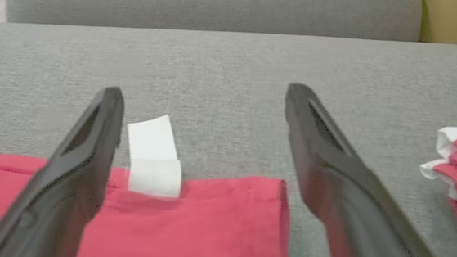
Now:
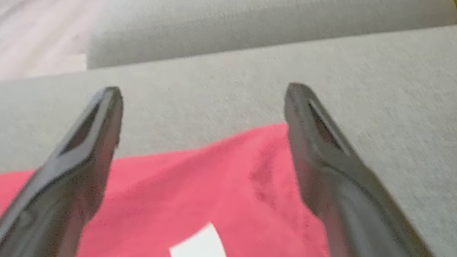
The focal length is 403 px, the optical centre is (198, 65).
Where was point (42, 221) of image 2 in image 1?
on the gripper
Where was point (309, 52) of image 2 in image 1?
[255, 58]
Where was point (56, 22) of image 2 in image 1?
out of view
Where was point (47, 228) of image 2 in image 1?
on the gripper
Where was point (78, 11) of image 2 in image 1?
out of view
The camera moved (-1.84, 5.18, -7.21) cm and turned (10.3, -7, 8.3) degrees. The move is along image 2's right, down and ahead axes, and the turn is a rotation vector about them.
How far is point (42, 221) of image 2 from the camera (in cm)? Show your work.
In image 1: it moves with the camera, so can't triangulate
Depth: about 7.0 cm
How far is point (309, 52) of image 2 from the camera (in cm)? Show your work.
In image 1: (255, 58)
Lens distortion: small
With the camera's turn undone = (255, 58) rotated by (-10.3, 7, -8.3) degrees = (311, 119)
Parallax in y = 119 - 52 = 67 px
Pixels from centre = 119 - 65 = 54 px
Depth = (focal length * move down - pixels from centre * move ahead) / parallax = (403 * 5.18 - 54 * (-7.21)) / 67 = (2087.54 - (-389.34)) / 67 = 2476.88 / 67 = 37.0 cm
